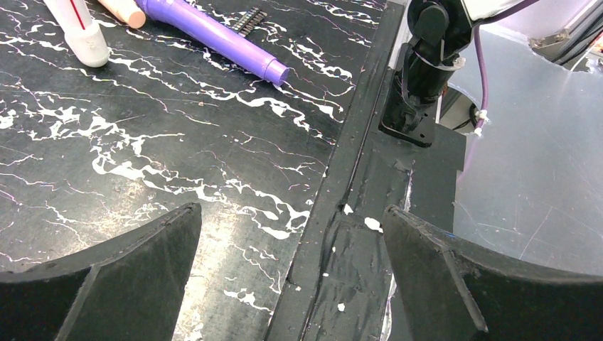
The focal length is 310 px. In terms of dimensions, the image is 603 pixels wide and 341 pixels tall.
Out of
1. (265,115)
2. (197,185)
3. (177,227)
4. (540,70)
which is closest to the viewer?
(177,227)

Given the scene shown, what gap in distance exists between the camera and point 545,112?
471 mm

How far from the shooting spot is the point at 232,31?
0.391 meters

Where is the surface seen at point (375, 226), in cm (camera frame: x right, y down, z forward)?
(8.2, 5.5, 31.8)

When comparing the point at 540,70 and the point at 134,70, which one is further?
the point at 540,70

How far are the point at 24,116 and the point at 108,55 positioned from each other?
110mm

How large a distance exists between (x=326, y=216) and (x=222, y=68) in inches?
9.23

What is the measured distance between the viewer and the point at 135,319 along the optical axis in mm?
89

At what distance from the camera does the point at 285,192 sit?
318 millimetres

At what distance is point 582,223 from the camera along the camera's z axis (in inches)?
14.40

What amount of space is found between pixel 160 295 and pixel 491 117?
0.487 m

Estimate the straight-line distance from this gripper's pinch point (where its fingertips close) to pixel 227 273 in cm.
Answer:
14.6

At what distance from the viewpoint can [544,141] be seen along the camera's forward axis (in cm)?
43.4

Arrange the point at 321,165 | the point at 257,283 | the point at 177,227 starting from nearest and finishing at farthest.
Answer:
the point at 177,227, the point at 257,283, the point at 321,165

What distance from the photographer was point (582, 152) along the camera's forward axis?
436 mm

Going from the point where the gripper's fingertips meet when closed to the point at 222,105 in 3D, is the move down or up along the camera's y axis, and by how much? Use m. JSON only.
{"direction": "up", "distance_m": 0.098}

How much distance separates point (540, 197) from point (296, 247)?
31.6cm

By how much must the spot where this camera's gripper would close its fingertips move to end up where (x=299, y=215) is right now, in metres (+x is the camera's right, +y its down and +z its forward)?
(0.005, 0.024, 0.157)

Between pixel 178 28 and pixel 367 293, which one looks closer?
pixel 367 293

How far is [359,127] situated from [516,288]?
0.339m

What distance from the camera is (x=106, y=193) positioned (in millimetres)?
283

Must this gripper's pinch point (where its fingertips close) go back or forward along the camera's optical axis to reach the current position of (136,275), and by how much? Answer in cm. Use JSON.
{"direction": "back", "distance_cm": 6.0}

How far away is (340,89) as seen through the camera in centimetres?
41.7

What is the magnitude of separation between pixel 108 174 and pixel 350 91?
0.306 m

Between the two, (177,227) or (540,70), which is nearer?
(177,227)

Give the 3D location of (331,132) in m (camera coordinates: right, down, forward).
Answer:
(0.043, -0.049, 0.372)

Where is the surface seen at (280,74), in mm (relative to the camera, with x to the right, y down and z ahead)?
(-19, -121, 377)
